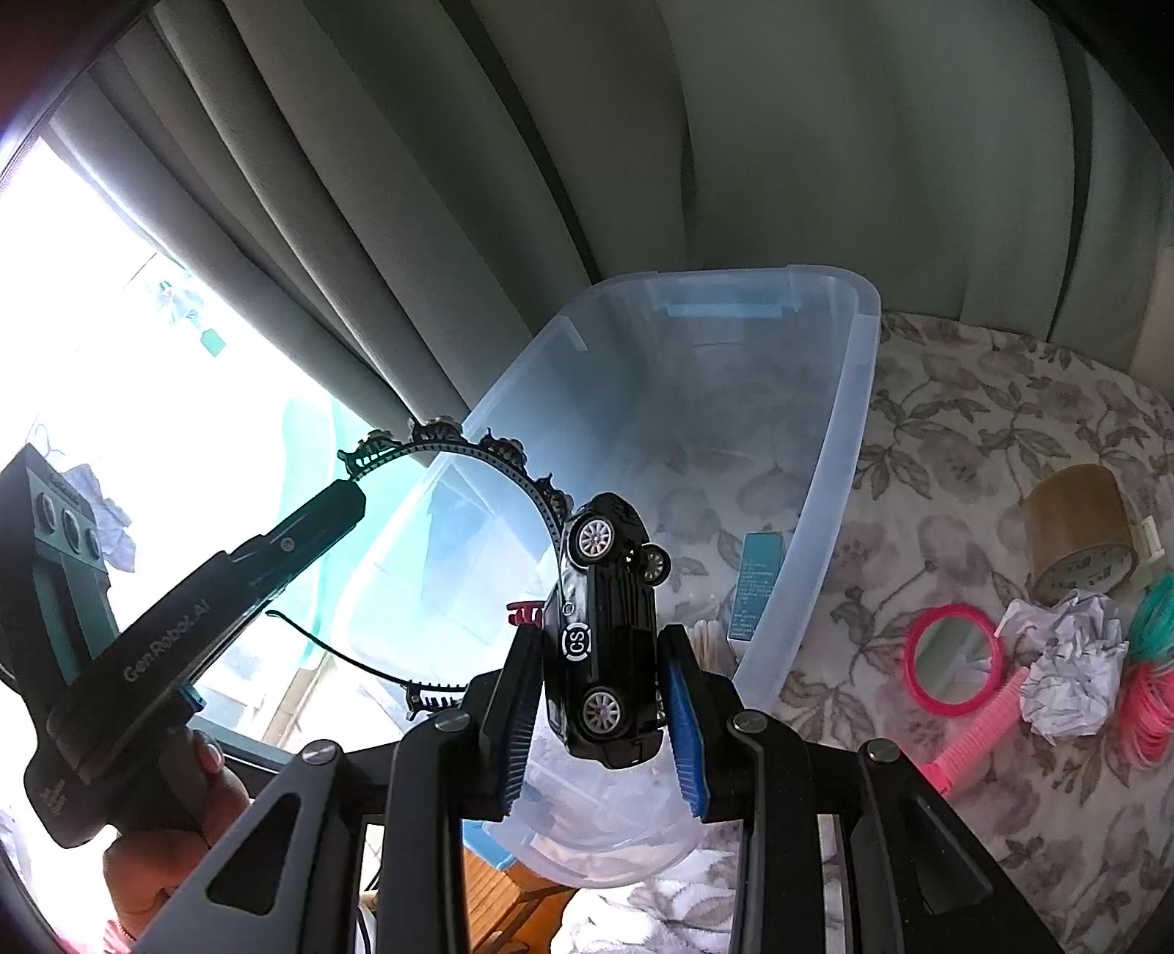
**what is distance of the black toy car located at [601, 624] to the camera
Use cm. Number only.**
10.5

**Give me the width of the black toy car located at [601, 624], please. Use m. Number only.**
0.028

